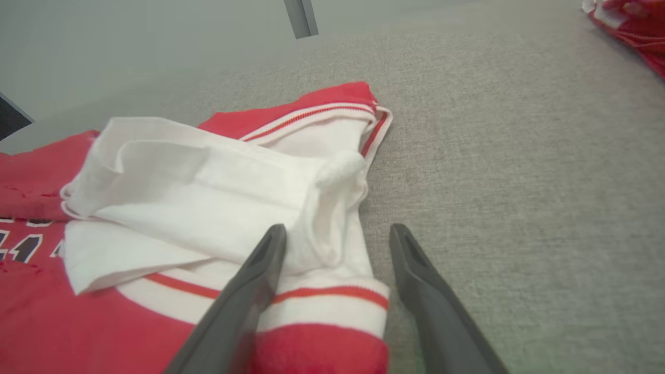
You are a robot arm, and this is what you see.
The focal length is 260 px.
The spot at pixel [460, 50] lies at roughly 0.183 m from the camera.
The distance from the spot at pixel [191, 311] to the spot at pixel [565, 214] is 0.143 m.
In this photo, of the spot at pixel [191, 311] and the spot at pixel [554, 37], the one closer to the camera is the spot at pixel [191, 311].
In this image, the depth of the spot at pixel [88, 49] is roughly 0.651 m.
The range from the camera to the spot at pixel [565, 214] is 0.093 m.
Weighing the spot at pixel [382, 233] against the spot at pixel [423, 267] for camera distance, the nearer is the spot at pixel [423, 267].
